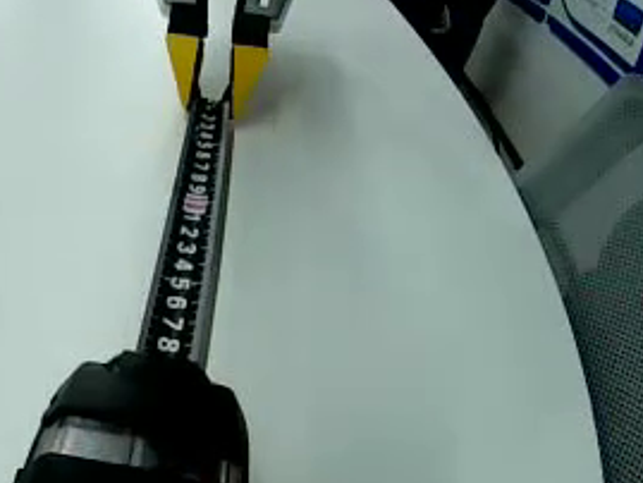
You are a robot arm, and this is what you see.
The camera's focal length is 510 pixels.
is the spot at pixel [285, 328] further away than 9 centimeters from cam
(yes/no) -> yes
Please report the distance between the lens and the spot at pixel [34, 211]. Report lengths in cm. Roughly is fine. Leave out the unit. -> 22
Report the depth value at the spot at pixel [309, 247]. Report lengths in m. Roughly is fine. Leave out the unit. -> 0.26
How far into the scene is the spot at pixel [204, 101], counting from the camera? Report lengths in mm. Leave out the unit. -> 324
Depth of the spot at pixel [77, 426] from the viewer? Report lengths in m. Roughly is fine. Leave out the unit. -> 0.08
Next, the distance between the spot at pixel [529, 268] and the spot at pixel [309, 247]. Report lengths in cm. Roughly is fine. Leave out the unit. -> 16
